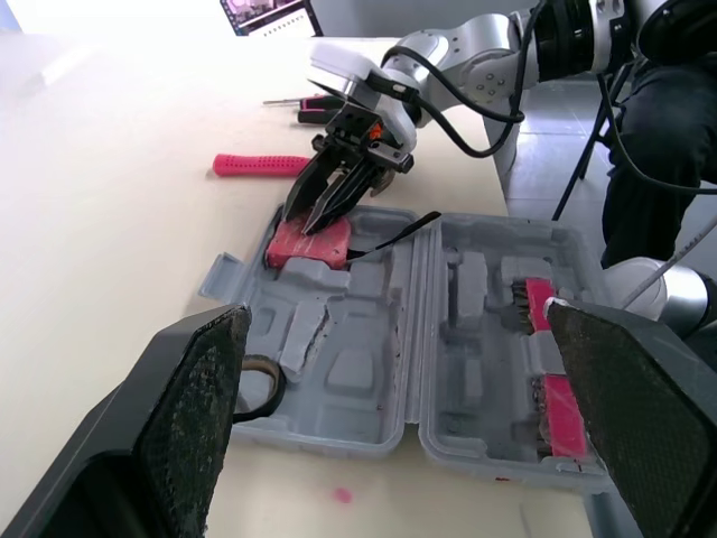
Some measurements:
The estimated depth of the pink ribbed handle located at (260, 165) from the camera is 40.8 centimetres.
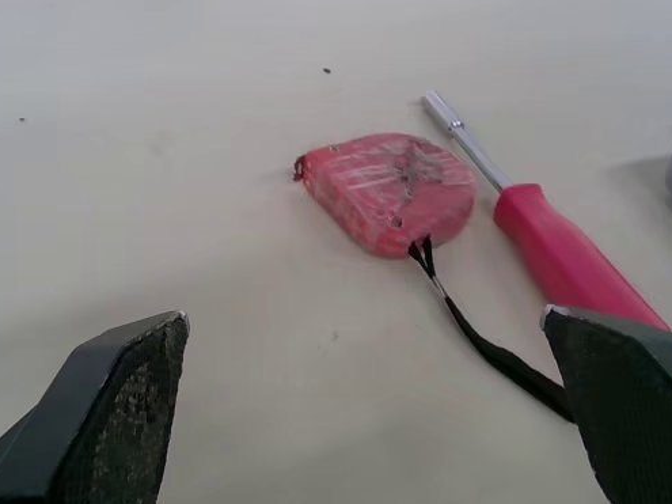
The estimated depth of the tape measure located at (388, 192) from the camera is 18.2 centimetres.
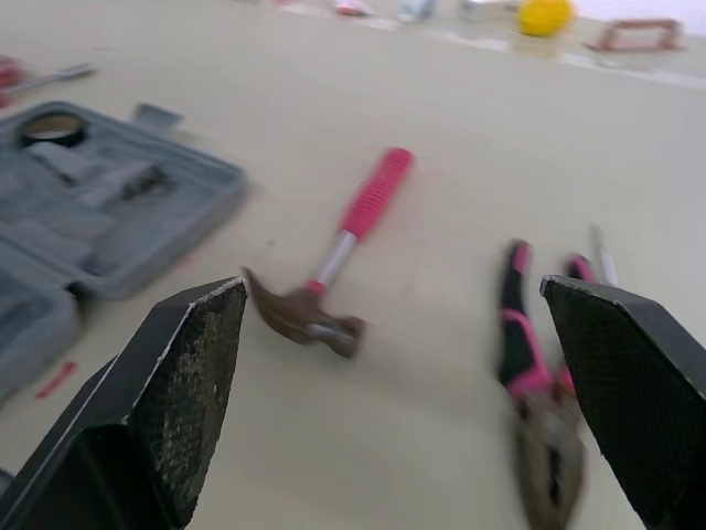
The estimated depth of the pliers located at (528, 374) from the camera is 19.3 centimetres.
